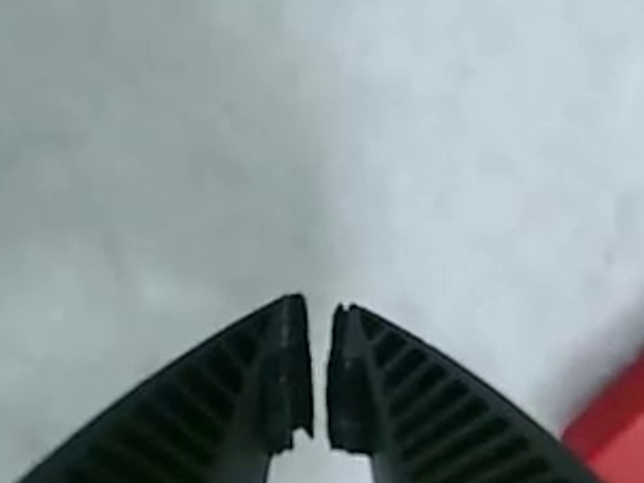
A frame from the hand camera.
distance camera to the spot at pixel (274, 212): 121 millimetres.
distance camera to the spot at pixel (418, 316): 126 millimetres.
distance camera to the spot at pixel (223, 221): 122 millimetres.
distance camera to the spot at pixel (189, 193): 121 millimetres.
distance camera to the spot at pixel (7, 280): 128 millimetres.
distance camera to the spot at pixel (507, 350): 127 millimetres.
